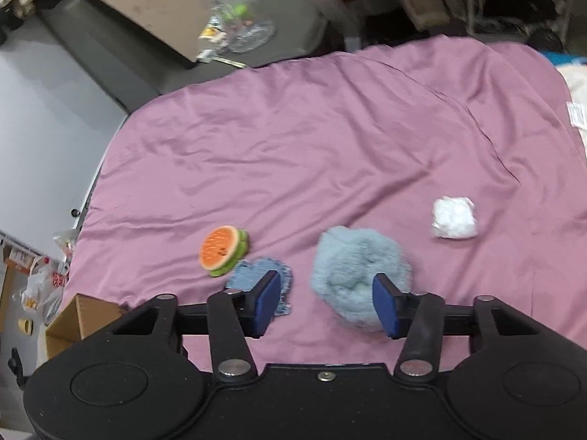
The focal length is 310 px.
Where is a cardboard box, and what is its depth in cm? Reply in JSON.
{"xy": [85, 314], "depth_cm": 28.8}
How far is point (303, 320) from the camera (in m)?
0.287
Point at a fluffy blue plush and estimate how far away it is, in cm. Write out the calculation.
Location: (348, 256)
Edge pixels: (331, 307), (385, 236)
Size in the image = √((385 - 331)² + (307 - 236)²) = 89 px
Physical size ≈ 7.1 cm
Distance from the camera = focal length · physical size / size in the image = 310 · 7.1 / 89 = 24.7 cm
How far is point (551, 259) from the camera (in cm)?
23.3
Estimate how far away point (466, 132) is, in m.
0.324
